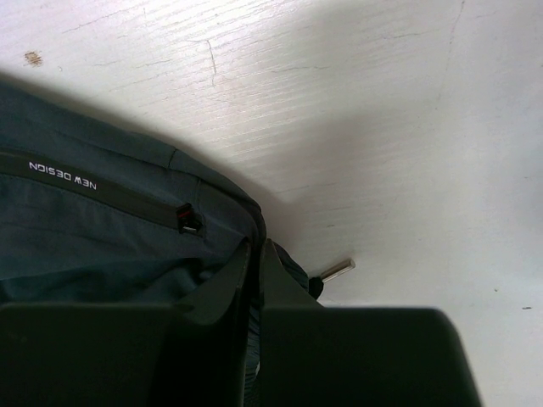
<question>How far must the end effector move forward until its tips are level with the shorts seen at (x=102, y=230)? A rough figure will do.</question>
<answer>1 centimetre</answer>
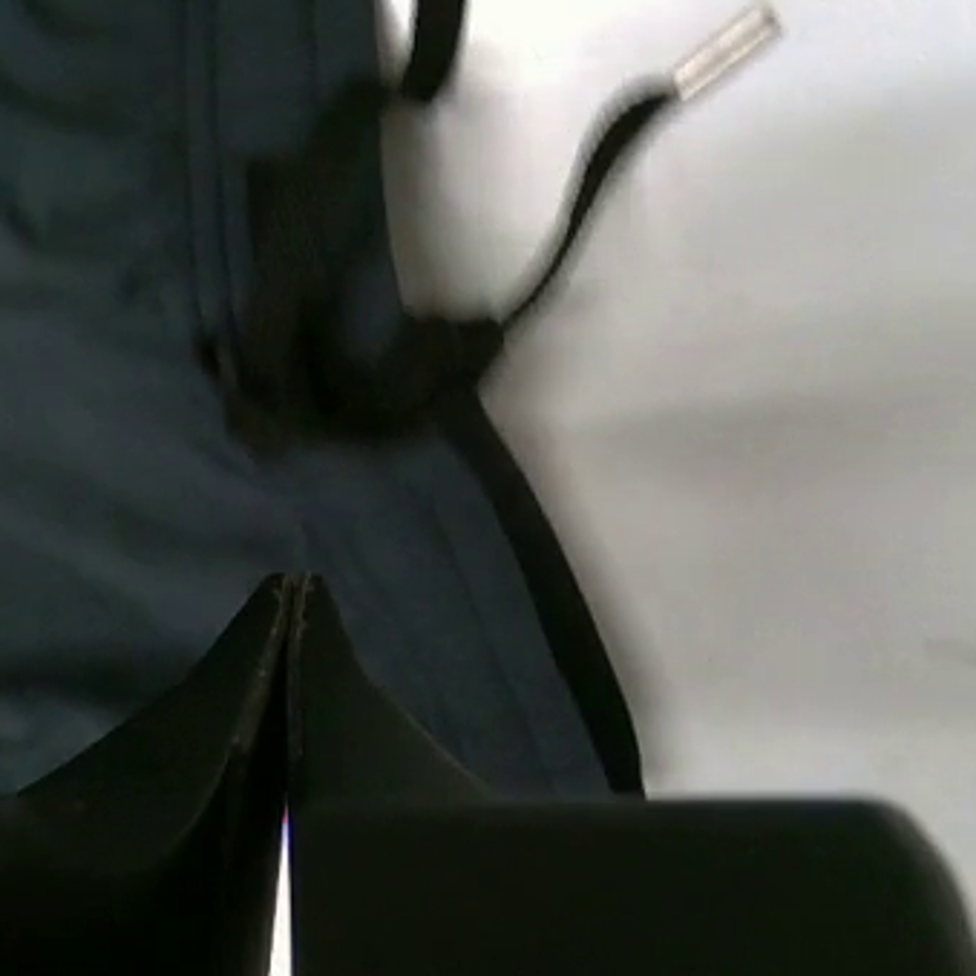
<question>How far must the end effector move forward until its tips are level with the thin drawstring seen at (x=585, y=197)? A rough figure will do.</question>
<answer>10 centimetres</answer>
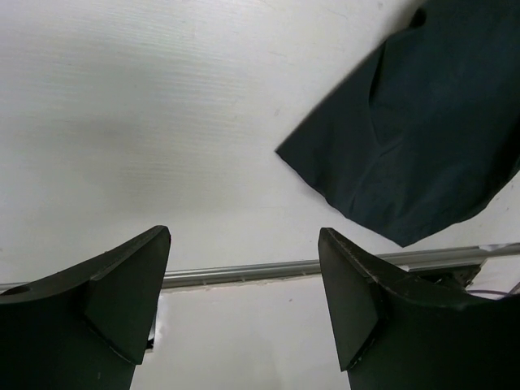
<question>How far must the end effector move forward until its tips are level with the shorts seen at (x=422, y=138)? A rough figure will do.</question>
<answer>19 centimetres</answer>
